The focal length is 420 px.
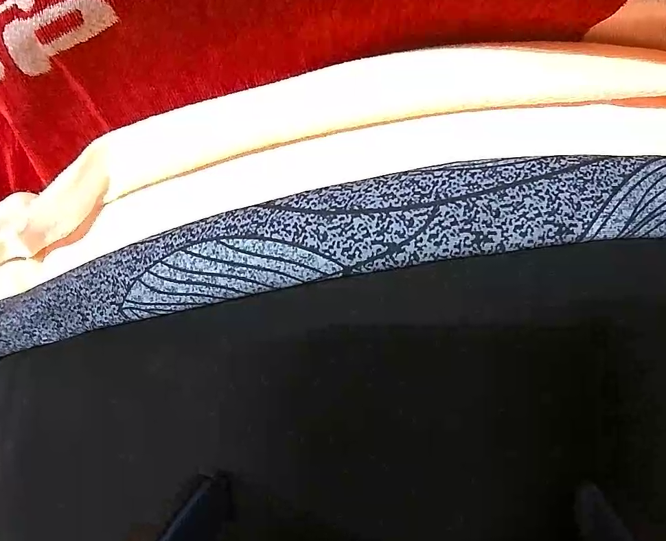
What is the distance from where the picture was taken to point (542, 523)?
89 mm

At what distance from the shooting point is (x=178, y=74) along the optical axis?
17.0 cm

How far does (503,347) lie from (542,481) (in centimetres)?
4.2

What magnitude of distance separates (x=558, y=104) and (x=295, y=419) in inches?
6.16

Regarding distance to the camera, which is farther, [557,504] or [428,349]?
[428,349]

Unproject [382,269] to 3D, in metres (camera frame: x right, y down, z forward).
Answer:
(0.017, 0.000, 0.147)

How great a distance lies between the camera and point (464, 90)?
15.7 centimetres

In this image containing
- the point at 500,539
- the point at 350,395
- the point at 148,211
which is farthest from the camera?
the point at 148,211

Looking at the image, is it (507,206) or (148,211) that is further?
(148,211)

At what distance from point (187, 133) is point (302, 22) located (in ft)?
0.234

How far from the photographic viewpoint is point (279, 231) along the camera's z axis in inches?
6.17

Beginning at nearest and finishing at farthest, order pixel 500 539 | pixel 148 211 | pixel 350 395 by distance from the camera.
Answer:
pixel 500 539 → pixel 350 395 → pixel 148 211

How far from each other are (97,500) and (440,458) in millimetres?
132

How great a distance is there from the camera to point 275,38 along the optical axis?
0.524 ft

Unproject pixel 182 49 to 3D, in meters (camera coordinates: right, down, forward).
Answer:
(-0.066, -0.097, 0.158)

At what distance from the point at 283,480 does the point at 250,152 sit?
12.9cm

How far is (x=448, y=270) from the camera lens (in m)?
0.140

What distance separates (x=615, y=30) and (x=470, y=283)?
143 mm

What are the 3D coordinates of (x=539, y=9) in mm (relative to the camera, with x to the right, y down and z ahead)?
(78, -115, 139)

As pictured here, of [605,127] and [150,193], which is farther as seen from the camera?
[150,193]

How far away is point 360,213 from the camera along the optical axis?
151 millimetres

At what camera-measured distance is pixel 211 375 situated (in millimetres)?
145

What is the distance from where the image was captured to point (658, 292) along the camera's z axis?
0.112 metres
